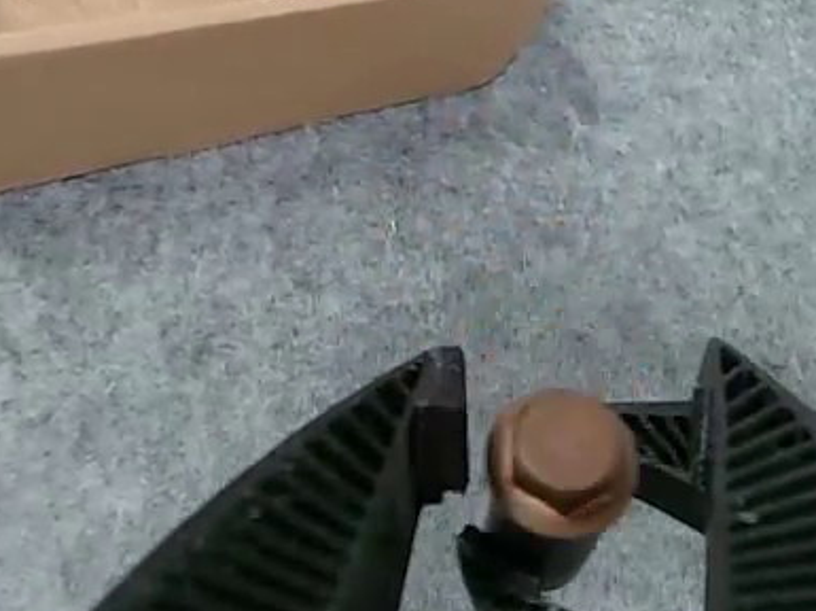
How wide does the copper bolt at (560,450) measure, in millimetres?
20 millimetres
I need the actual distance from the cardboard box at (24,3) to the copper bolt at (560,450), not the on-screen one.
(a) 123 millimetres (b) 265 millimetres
b
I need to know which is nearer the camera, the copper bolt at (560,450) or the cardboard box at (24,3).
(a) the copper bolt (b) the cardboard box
a
